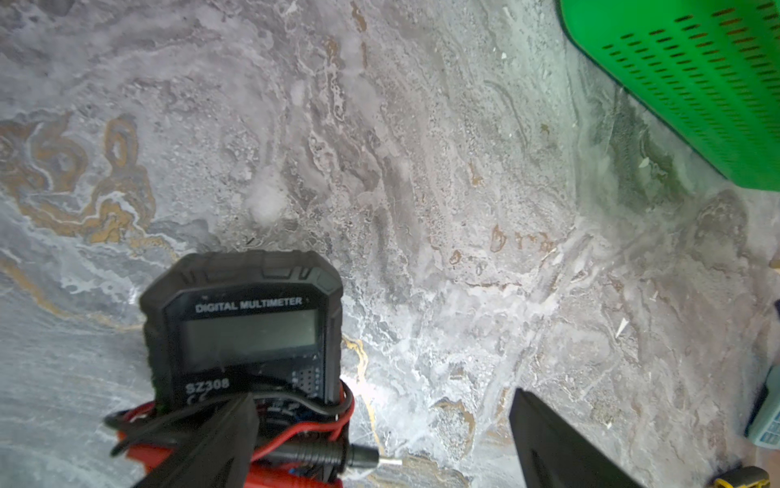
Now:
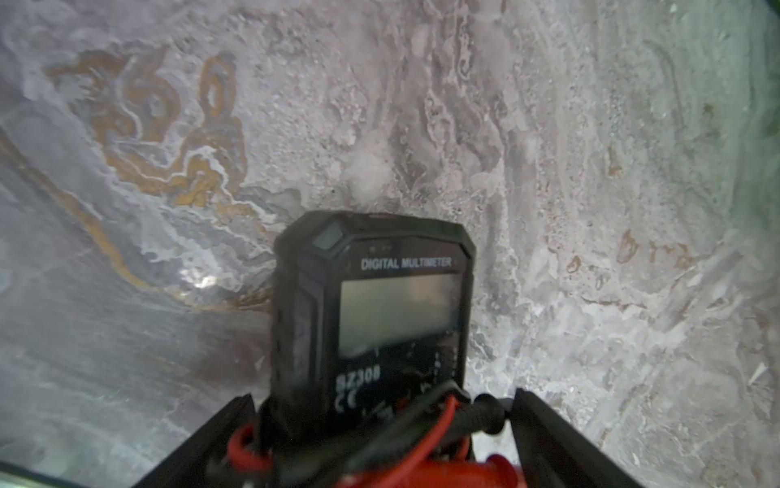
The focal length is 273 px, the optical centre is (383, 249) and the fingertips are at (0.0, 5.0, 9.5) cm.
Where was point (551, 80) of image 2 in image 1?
[414, 116]
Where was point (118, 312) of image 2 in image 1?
[43, 341]
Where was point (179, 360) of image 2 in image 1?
[107, 376]
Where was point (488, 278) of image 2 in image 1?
[383, 276]
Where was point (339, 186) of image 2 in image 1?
[241, 213]
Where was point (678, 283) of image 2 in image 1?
[544, 263]
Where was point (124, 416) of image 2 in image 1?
[57, 433]
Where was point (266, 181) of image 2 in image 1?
[174, 215]
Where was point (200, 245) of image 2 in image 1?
[118, 275]
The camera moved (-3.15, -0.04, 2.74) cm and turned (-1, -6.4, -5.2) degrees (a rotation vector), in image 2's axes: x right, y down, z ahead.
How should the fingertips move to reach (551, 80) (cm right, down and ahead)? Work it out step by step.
Match in image 1: (414, 116)
Lens distortion: small
Corrected for the turn = (414, 116) rotated by (1, 6.4, 5.2) degrees = (458, 112)
Shift in x = 458 − 551 = -93 px
Pixels from centre = 458 − 383 = 75 px
Depth = (focal length × move right − pixels from centre × move ahead) ÷ shift = (273 × (-3.15) − 75 × 2.74) ÷ (-93) = (-859.95 − 205.5) ÷ (-93) = -1065.45 ÷ (-93) = 11.5 cm
Right of the camera ≈ 7.1 cm
Down from the camera ≈ -6.7 cm
From the fingertips = (right, down, depth) − fingertips = (7.1, -6.7, 11.5) − (0.0, 5.0, 9.5) = (7.1, -11.7, 2.0) cm
If I closed now, would that point be between the fingertips? no
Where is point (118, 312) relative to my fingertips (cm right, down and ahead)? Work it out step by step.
Match in image 1: (43, 341)
Lens distortion: small, but non-square pixels can throw off triangulation
Depth ≈ 9.2 cm
Right of the camera = (x − centre x) × depth ÷ focal length = (118 − 383) × 9.2 ÷ 273 = -8.9 cm
Down from the camera = (y − centre y) × depth ÷ focal length = (312 − 249) × 9.2 ÷ 273 = 2.1 cm
From the fingertips = (right, down, depth) − fingertips = (-8.9, 2.1, 9.2) − (0.0, 5.0, 9.5) = (-8.9, -2.9, -0.3) cm
If I closed now, would that point be between the fingertips? no
